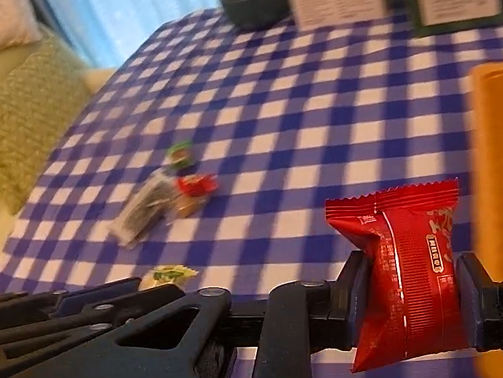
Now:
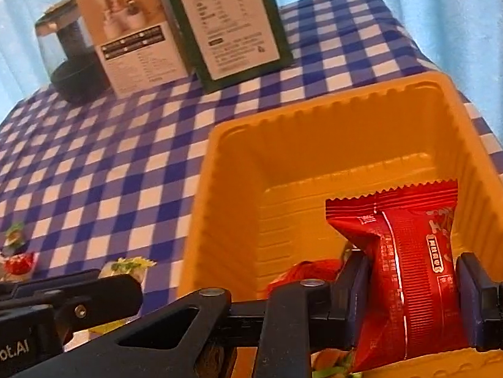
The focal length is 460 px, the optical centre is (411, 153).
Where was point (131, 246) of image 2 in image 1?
[348, 180]
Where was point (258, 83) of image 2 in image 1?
[476, 35]
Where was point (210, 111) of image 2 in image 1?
[428, 55]
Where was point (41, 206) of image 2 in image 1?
[214, 127]
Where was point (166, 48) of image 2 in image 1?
out of view
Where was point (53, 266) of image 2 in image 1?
[238, 192]
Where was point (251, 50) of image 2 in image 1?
[471, 1]
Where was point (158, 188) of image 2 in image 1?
[376, 123]
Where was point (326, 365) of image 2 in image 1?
out of view
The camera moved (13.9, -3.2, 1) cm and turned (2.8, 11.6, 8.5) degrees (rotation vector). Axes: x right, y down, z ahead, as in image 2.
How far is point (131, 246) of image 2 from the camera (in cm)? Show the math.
Match in image 1: (348, 180)
Lens distortion: too large to triangulate
Depth by eye ≈ 37.5 cm
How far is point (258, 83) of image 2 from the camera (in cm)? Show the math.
Match in image 1: (476, 35)
Lens distortion: too large to triangulate
Depth by eye ≈ 55.8 cm
